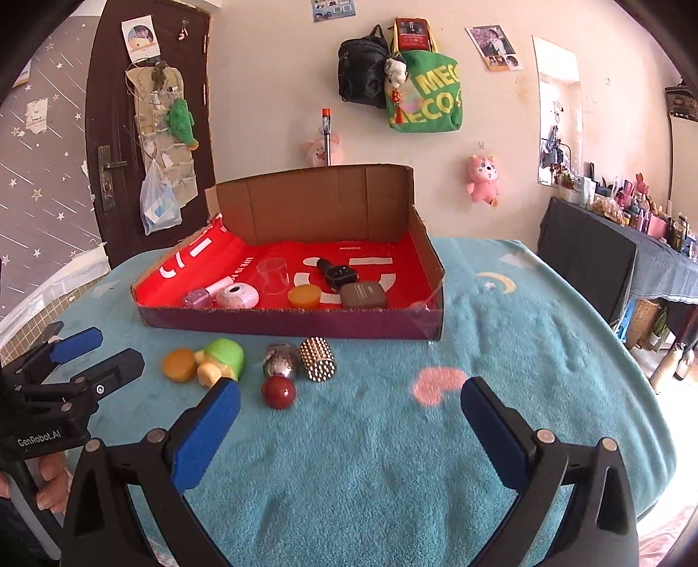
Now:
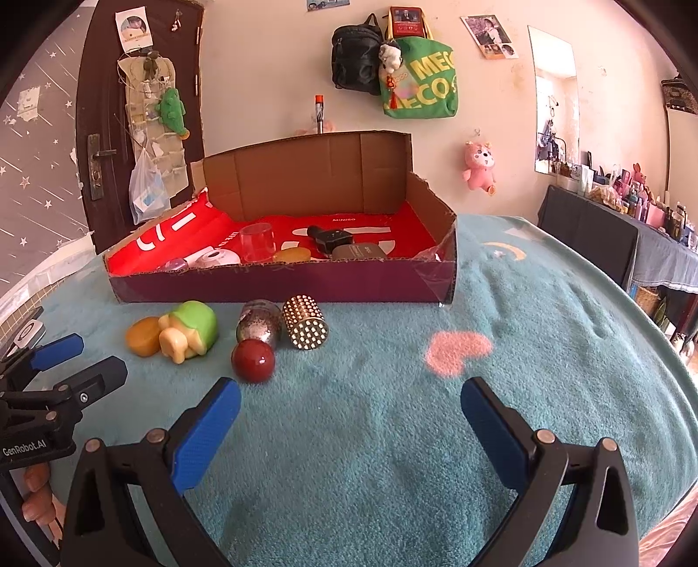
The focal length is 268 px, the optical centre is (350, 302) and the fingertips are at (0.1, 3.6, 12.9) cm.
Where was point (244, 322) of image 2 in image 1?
[270, 361]
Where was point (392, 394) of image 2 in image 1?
[384, 419]
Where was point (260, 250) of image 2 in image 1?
[275, 281]
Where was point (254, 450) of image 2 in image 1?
[282, 461]
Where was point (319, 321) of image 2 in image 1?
[329, 361]
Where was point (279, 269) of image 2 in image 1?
[296, 315]
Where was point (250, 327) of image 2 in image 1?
[275, 366]
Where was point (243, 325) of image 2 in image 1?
[269, 363]
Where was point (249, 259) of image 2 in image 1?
[266, 291]
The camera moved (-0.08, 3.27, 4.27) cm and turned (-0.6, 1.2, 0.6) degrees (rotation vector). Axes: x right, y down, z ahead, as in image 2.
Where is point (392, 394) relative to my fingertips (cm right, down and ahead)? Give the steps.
Match in image 1: (384, 419)
Lens distortion: too large to triangulate
Depth ≈ 13.8 cm
Right of the camera ≈ 2.3 cm
Down from the camera ≈ 5.0 cm
From the fingertips = (right, down, depth) - fingertips = (2.3, 5.0, 13.8) - (0.1, 3.6, 12.9) = (2.2, 1.4, 0.9) cm
Would closing now pinch that exact spot? maybe
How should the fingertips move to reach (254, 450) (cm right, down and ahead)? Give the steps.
Match in image 1: (282, 461)
Lens distortion: too large to triangulate
Depth ≈ 10.9 cm
Right of the camera ≈ -4.6 cm
Down from the camera ≈ 7.1 cm
From the fingertips = (right, down, depth) - fingertips = (-4.6, 7.1, 10.9) - (0.1, 3.6, 12.9) = (-4.7, 3.5, -2.0) cm
Would closing now pinch that exact spot? no
